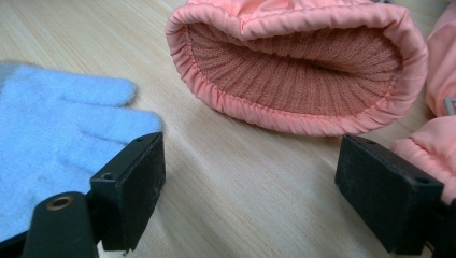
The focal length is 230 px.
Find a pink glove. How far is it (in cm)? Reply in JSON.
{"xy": [308, 67], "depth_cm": 9.2}
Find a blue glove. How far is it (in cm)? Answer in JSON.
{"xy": [67, 129], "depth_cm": 11.6}
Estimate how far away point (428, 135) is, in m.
0.082
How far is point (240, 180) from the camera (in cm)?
10.3
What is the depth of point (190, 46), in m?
0.096
